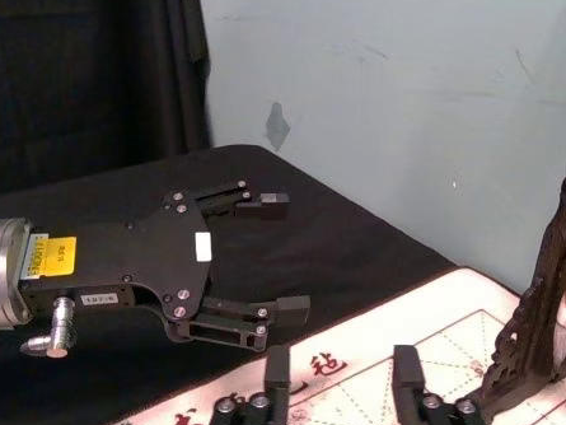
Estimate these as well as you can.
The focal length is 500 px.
what is distance of the point at (500,118) to the camera
Use a full sentence. Answer: As far as I can tell, the point at (500,118) is 40.1 centimetres from the camera.
What depth does the camera see the point at (79,94) at? Tell me briefly. Answer: The depth of the point at (79,94) is 82.8 centimetres.
Tell me the distance between the camera and the point at (338,300). Use a full sentence. Answer: From the lens, the point at (338,300) is about 43.8 centimetres away.
Could you tell me how far apart the point at (79,120) and the point at (79,94) really are? Use a full sentence. Answer: The distance separating the point at (79,120) and the point at (79,94) is roughly 4.2 centimetres.
